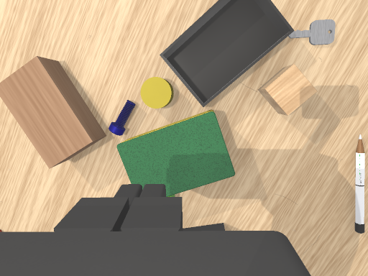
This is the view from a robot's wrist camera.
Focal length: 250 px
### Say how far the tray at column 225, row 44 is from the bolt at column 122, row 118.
approx. 146 mm

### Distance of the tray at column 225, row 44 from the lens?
approx. 282 mm

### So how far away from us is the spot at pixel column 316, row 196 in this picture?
approx. 304 mm

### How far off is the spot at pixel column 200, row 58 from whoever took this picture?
approx. 286 mm

